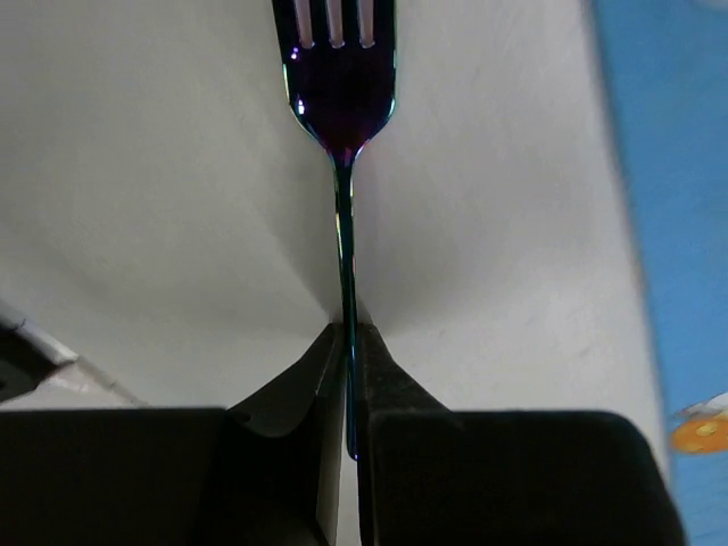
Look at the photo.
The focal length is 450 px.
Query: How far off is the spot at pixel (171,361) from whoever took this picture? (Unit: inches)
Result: 6.6 inches
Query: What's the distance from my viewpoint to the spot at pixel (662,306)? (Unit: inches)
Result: 5.4 inches
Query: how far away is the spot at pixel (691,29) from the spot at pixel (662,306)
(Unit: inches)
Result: 3.2 inches
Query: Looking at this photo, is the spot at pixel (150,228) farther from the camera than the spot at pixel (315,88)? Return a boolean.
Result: True
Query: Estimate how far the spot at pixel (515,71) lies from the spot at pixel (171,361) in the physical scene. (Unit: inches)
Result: 5.9 inches
